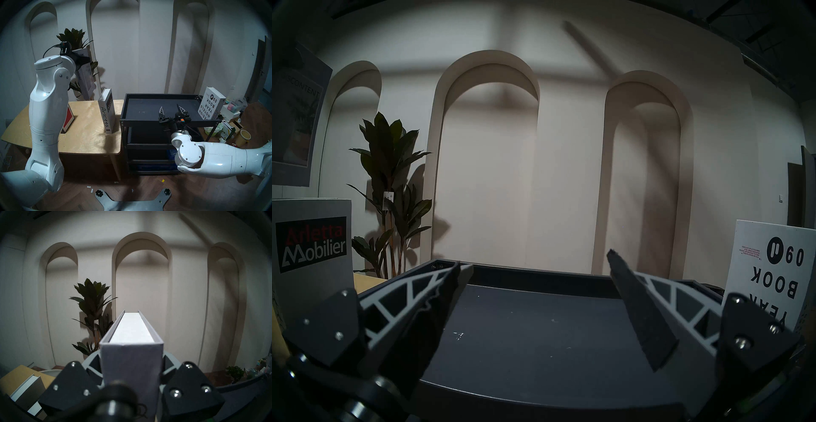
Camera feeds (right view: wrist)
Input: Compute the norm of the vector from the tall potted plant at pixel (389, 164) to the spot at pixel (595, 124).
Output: 4.8 ft.
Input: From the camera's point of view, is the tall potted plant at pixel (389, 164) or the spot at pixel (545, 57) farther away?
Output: The spot at pixel (545, 57).
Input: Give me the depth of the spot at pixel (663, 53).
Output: 4.9 ft.
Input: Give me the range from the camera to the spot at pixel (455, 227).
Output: 5.5 ft.
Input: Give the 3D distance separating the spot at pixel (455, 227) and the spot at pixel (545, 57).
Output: 5.0 ft.
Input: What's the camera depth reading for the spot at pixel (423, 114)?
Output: 4.7 ft.
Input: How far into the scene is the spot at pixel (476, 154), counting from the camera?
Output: 5.4 ft.
